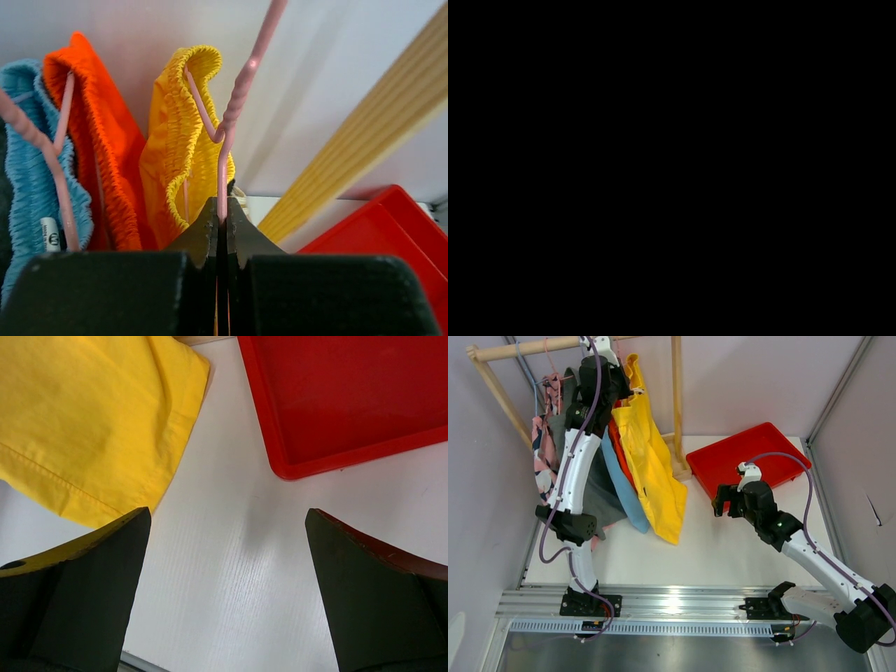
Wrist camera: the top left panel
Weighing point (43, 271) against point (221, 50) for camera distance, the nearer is point (43, 271).
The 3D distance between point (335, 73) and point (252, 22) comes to 146 mm.
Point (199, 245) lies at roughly 82 mm from the camera.
